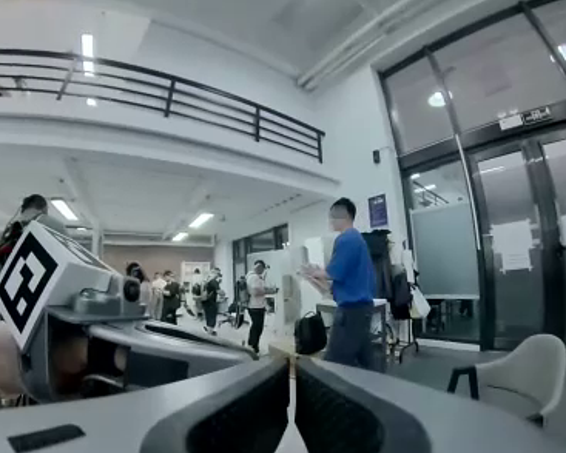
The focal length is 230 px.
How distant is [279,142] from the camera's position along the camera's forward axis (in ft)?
11.464

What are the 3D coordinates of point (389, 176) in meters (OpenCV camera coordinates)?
(1.449, -0.705, 2.997)

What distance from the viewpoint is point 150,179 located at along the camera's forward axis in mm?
3171

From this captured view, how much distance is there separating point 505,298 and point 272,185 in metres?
3.319

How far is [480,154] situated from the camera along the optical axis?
7.507ft

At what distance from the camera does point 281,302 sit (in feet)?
13.014

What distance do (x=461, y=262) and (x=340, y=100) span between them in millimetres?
3267

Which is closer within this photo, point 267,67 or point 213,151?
point 213,151

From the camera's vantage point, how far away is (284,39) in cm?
363.6

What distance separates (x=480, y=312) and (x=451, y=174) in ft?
5.773

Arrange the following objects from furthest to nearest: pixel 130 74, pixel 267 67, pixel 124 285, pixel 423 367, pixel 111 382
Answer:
1. pixel 267 67
2. pixel 130 74
3. pixel 423 367
4. pixel 124 285
5. pixel 111 382

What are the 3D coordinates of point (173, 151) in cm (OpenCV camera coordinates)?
(-115.7, -80.1, 232.1)

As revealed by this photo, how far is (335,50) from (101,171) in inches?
159.24

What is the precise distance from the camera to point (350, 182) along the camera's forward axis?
352.6 centimetres

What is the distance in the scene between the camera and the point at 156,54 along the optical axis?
8.717ft

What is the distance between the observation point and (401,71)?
323.2cm

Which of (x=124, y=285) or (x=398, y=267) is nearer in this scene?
(x=124, y=285)

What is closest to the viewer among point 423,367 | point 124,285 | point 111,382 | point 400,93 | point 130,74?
point 111,382

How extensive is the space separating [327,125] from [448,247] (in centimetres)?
286.2

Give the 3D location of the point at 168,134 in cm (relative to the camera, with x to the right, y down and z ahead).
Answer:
(-119.1, -96.9, 225.6)

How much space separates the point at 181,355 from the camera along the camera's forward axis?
0.116 meters

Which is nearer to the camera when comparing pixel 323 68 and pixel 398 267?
pixel 398 267

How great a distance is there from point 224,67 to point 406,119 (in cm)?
289.2
